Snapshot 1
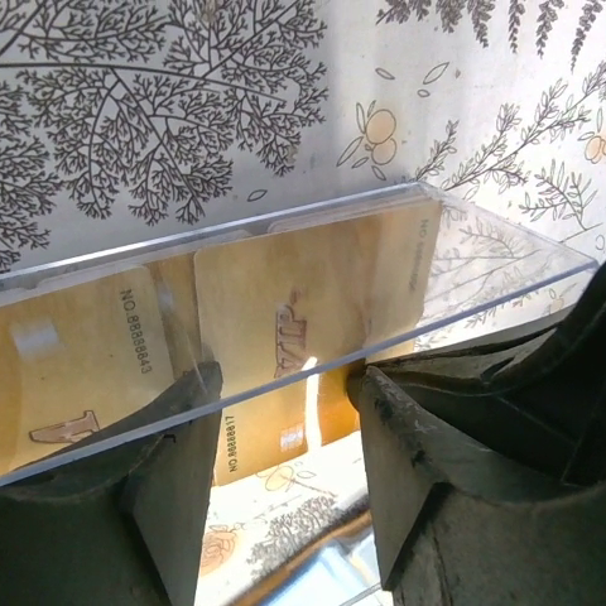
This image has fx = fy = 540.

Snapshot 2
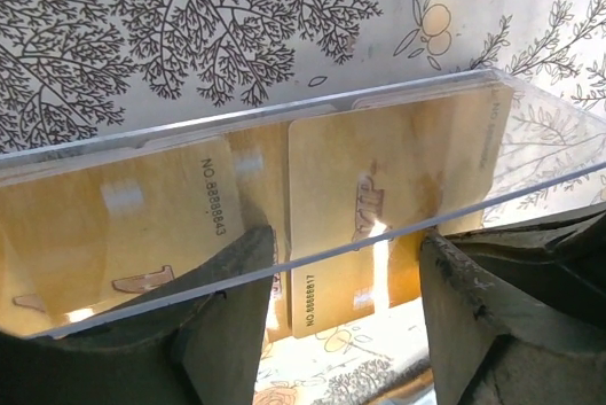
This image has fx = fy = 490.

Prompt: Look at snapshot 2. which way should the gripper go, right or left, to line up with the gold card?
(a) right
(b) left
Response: b

